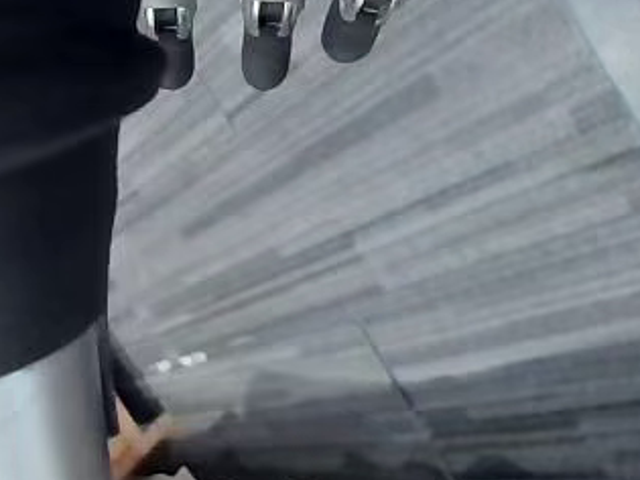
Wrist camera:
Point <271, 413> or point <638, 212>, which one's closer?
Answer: point <638, 212>
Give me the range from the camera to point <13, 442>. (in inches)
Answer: roughly 2.1 inches
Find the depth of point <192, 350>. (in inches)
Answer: roughly 44.8 inches
